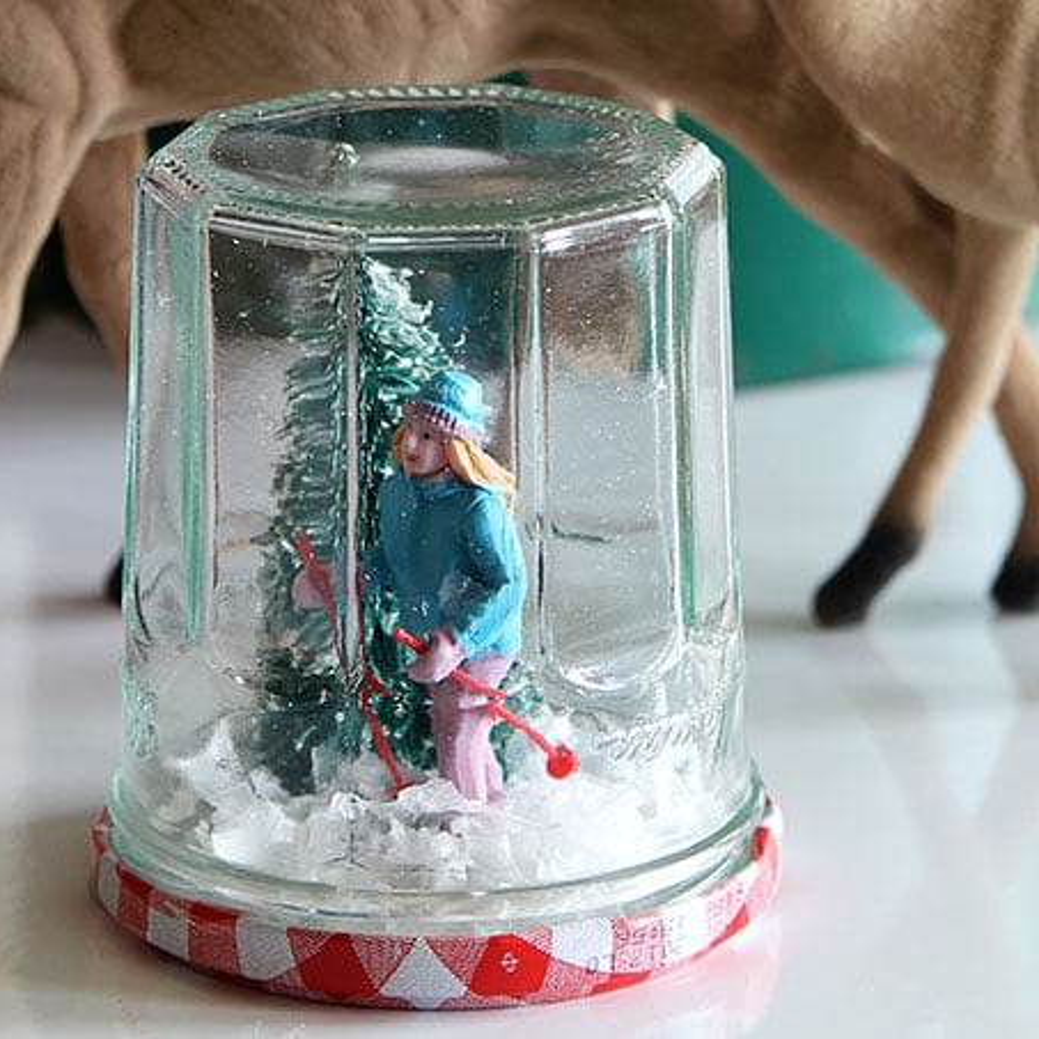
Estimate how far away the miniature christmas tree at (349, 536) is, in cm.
49.2
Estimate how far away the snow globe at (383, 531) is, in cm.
49.2
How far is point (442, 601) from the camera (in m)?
0.478
